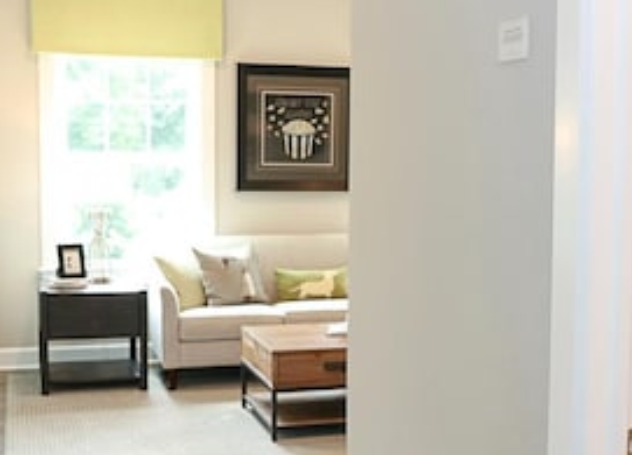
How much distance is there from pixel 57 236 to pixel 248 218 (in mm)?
1229

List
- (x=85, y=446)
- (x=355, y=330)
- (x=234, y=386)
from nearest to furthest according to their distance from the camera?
1. (x=355, y=330)
2. (x=85, y=446)
3. (x=234, y=386)

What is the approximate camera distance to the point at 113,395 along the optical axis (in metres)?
6.10

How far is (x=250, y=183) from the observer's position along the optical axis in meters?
7.20

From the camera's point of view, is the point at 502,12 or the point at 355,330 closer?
the point at 502,12

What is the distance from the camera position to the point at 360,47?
2843 mm

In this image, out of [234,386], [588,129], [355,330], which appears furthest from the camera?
[234,386]

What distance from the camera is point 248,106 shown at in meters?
7.17

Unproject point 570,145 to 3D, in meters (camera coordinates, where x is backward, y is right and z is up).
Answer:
(-1.78, 0.42, 0.13)

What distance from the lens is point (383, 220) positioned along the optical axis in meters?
2.70

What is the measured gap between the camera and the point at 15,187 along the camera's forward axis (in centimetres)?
684

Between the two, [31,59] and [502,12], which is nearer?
[502,12]

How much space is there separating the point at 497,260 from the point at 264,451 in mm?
3057

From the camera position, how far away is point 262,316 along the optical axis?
20.9ft

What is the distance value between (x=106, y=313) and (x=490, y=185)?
4495 mm

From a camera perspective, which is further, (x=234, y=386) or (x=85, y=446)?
(x=234, y=386)

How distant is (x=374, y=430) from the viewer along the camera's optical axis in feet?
9.20

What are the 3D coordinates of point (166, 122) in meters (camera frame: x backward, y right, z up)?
(-7.16, -0.97, 0.68)

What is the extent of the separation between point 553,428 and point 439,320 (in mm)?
543

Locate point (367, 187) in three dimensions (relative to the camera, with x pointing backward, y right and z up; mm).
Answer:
(-2821, 134, 102)

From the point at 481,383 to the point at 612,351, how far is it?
427 millimetres

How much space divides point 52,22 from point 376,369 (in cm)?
465

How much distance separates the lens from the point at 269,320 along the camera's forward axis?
6337 millimetres
